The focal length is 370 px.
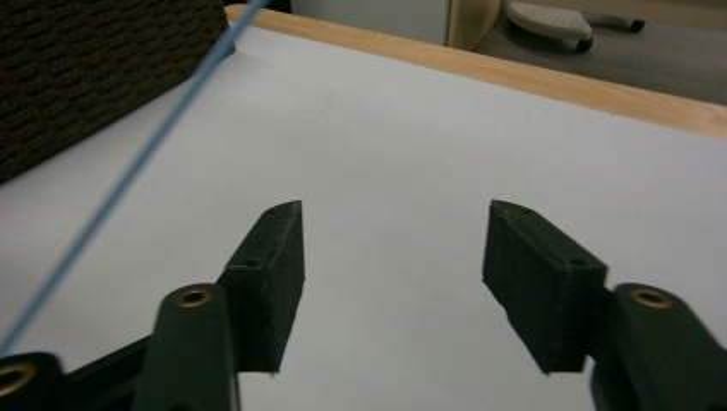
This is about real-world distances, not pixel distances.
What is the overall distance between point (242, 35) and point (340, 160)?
302 millimetres

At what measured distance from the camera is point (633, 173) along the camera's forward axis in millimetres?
282

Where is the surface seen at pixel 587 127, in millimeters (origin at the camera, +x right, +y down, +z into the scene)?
(194, -67, 320)

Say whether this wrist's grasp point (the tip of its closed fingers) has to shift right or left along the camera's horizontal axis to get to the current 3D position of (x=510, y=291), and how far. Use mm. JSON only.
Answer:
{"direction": "right", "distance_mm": 27}

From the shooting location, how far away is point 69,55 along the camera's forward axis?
1.052 ft

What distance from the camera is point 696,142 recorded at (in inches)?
11.83

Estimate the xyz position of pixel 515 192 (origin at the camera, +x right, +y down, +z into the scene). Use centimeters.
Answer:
(11.3, -0.9, 27.7)

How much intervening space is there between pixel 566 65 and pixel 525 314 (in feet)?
5.689

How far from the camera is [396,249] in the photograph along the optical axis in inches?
9.82

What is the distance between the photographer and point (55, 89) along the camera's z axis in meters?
0.321

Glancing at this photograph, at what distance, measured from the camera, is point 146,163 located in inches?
12.84

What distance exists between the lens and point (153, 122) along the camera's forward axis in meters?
0.369

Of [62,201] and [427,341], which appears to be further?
[62,201]

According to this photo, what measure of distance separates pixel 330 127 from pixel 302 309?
181mm

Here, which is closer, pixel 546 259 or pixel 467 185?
pixel 546 259

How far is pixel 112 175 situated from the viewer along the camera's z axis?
1.043 ft

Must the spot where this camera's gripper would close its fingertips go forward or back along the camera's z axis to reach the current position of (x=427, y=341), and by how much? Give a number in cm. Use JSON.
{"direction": "forward", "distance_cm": 9.4}

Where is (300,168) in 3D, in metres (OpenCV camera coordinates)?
(-0.051, -0.030, 0.309)

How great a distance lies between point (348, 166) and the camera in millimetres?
307

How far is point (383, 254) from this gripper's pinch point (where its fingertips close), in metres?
0.138

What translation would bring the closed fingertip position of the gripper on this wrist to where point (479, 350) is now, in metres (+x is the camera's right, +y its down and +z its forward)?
(0.054, 0.072, 0.089)

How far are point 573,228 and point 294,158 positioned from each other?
0.720ft

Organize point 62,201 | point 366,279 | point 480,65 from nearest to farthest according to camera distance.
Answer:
point 366,279
point 62,201
point 480,65

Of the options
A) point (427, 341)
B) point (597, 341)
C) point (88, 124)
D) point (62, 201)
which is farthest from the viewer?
point (88, 124)

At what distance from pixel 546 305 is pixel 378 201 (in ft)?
0.678

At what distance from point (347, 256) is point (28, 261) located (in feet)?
0.739

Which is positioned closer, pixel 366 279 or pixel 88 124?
pixel 366 279
